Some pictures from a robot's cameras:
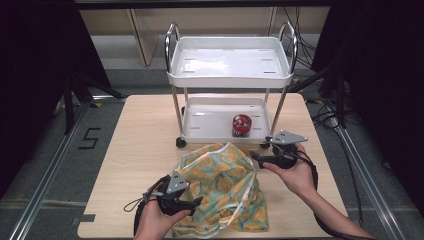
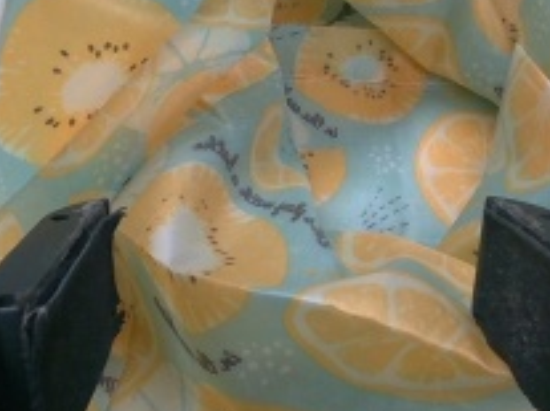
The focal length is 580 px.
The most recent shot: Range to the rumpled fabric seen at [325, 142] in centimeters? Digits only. 17.7
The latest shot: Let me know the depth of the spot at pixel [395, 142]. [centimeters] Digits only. 17.8
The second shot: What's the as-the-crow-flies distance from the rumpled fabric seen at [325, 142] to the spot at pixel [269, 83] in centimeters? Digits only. 2.5
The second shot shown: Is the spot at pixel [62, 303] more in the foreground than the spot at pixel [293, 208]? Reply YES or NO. YES.
